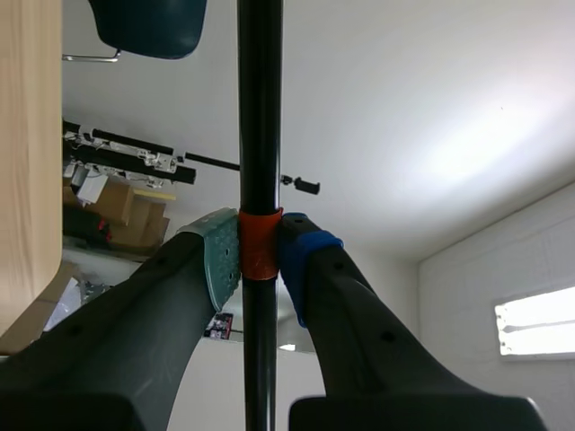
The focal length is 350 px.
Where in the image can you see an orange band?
(259, 241)

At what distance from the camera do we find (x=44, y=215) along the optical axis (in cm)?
46.0

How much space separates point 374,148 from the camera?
1.62 m

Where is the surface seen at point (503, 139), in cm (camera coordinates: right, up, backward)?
(87.7, 30.9, -144.9)

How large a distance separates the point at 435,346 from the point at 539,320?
2.769 feet

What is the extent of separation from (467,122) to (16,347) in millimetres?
2099

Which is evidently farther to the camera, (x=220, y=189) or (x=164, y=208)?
(x=164, y=208)

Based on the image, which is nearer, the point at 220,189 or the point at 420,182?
the point at 420,182

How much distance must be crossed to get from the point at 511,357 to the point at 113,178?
7.678ft

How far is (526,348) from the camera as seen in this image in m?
1.65

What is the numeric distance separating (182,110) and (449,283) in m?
1.95

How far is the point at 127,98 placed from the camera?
1.53 metres

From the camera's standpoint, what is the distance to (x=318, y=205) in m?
2.17

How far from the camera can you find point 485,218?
202.2 centimetres

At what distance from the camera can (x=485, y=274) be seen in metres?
2.03

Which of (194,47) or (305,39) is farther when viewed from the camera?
(305,39)

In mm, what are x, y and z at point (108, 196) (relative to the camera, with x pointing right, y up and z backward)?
(-1048, 99, -1981)

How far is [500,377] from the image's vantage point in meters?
1.78
